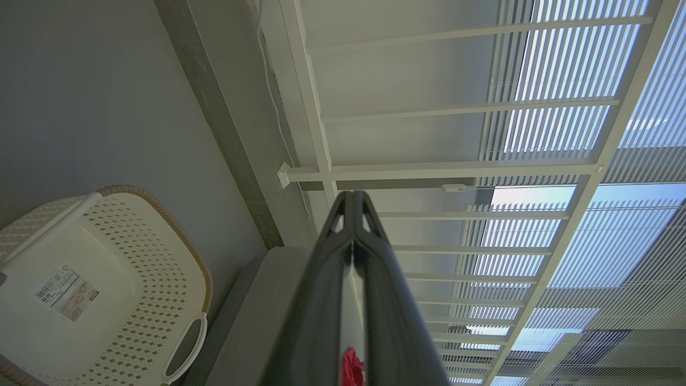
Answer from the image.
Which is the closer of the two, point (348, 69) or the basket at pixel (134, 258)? The basket at pixel (134, 258).
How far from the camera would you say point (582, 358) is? 167.6 cm.
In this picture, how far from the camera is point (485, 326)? 148.9 cm.
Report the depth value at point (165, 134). 53.7 cm.
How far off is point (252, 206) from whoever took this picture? 81.3 cm.
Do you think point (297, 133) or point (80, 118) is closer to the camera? Point (80, 118).
